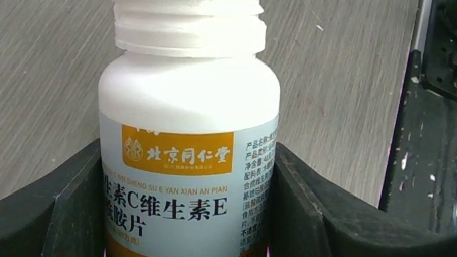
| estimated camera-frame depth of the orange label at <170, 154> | 0.10 meters |
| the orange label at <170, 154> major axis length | 0.03 meters |
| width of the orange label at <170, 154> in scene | 0.01 meters |
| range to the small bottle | 0.10 meters |
